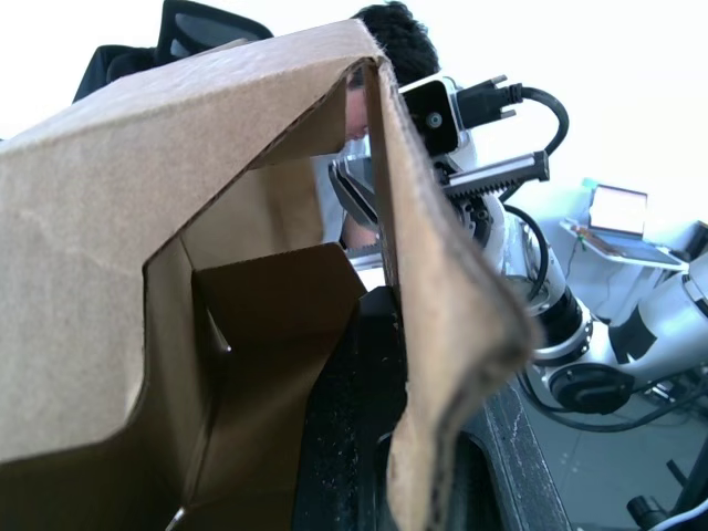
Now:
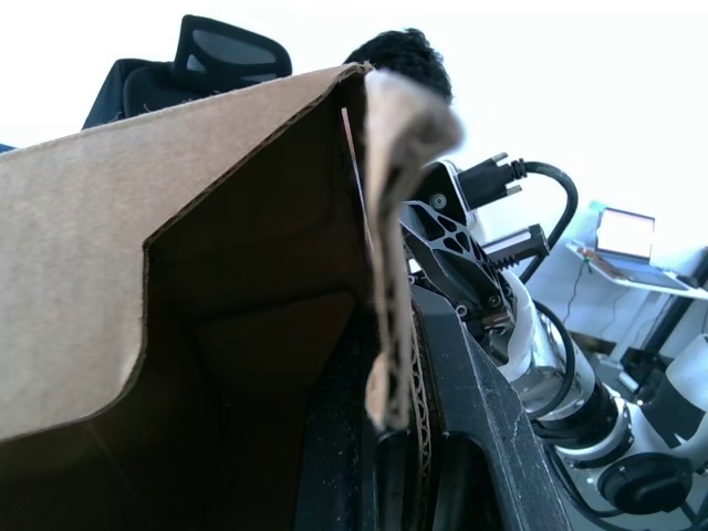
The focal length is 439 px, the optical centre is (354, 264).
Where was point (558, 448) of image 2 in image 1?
hidden
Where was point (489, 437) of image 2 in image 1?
on the gripper
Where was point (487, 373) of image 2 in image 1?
on the gripper
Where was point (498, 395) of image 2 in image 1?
on the gripper
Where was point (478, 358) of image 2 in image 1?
on the gripper
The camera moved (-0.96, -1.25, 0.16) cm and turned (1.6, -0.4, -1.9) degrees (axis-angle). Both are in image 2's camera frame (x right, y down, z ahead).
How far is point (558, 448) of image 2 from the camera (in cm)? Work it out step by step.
In image 1: hidden, so can't triangulate
Depth ≈ 31.8 cm
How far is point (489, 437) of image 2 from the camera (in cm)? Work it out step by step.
In image 1: it moves with the camera, so can't triangulate
Depth ≈ 5.9 cm
